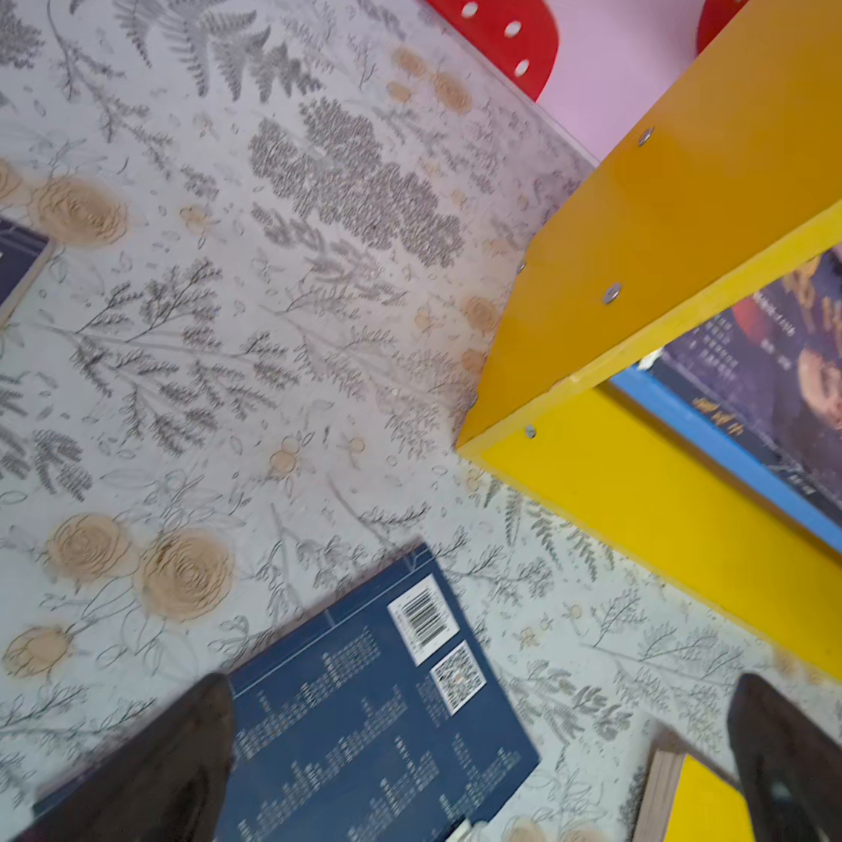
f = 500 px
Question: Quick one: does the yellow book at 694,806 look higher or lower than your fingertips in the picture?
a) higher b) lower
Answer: b

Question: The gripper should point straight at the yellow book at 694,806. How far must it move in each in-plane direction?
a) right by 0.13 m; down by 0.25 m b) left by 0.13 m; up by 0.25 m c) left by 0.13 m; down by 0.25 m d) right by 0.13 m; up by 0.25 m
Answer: a

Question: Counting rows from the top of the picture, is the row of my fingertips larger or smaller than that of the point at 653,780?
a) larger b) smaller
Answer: b

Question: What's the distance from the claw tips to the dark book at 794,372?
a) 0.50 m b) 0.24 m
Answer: b

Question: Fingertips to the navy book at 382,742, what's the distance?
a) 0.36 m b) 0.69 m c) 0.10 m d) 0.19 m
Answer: d

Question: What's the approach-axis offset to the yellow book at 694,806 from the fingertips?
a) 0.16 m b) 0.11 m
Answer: b

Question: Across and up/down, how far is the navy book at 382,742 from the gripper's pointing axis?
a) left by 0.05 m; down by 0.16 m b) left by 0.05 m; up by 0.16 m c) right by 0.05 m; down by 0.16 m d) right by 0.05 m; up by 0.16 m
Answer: a

